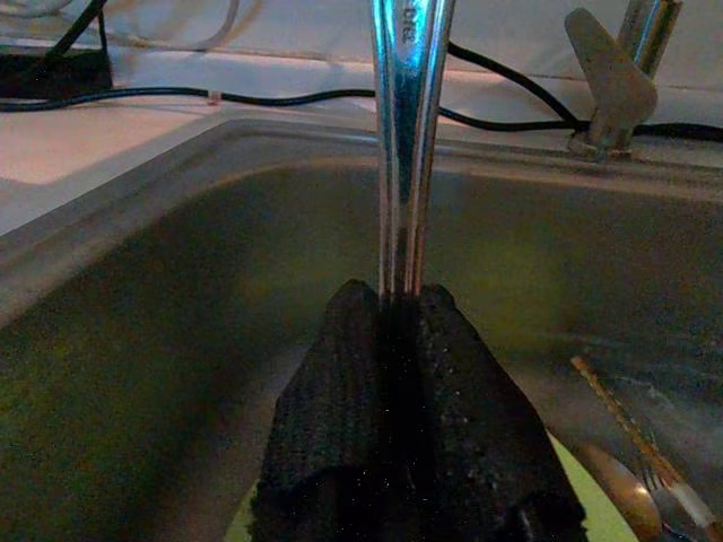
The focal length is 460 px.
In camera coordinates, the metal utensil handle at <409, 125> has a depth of 8 cm.
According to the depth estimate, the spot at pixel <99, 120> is 32 cm from the camera.
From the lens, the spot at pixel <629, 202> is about 27 cm away.
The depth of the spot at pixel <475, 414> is 6 cm.
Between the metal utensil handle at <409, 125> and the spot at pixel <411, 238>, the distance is 2 cm.
